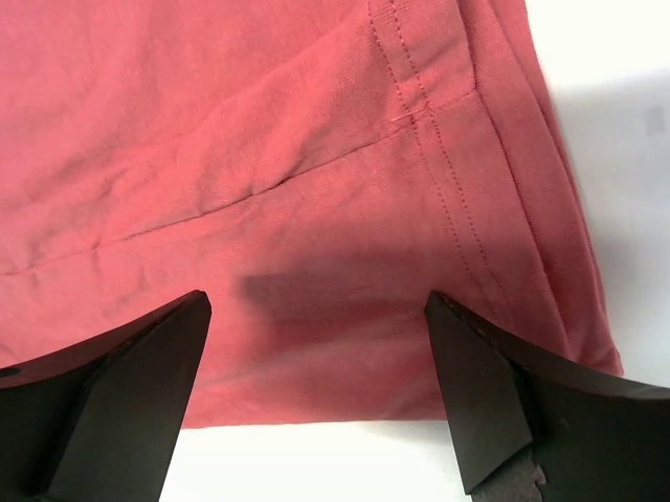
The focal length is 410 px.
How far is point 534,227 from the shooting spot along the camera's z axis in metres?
0.12

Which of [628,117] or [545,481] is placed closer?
[545,481]

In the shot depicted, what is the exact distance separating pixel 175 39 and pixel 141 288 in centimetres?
11.1

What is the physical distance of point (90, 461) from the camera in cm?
7.9

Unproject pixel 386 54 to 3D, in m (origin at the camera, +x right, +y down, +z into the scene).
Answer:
(0.015, -0.058, 0.116)

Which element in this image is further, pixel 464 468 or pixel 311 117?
pixel 311 117

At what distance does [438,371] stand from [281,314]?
0.07 meters

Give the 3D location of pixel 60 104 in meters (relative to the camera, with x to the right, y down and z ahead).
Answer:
(-0.119, -0.067, 0.176)

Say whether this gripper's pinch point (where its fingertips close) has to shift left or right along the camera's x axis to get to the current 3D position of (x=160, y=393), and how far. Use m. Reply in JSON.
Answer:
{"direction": "left", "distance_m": 0.041}

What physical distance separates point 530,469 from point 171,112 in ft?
0.53

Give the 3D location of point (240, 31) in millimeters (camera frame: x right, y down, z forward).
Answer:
(-31, -74, 133)

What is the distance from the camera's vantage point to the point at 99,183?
18.6 centimetres

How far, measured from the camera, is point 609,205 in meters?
0.12

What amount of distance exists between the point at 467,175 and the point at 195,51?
102 mm

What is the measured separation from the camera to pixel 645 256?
12.1cm

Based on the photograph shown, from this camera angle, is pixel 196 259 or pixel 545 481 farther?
pixel 196 259

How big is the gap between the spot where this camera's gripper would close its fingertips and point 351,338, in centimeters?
2.4

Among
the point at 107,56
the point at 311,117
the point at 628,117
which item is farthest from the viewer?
the point at 107,56

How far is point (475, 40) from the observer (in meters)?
0.11

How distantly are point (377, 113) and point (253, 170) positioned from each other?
52 millimetres

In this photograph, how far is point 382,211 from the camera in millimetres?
139

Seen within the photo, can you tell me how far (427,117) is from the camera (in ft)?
0.40

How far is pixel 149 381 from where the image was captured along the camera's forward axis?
10.3 centimetres

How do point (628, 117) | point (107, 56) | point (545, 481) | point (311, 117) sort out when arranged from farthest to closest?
1. point (107, 56)
2. point (311, 117)
3. point (628, 117)
4. point (545, 481)

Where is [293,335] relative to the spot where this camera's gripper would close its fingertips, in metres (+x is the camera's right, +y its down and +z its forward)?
(-0.011, 0.016, 0.022)

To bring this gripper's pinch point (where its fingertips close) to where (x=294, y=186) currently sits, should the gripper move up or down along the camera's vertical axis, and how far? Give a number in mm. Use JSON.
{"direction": "up", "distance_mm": 42}
